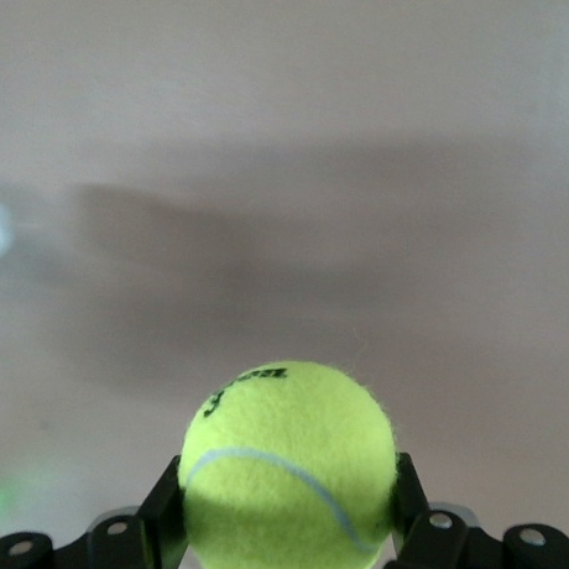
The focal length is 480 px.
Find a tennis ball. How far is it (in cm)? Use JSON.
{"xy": [288, 469], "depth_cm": 12.3}
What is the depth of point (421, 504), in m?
0.123
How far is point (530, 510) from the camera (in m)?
0.445
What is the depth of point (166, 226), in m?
0.479
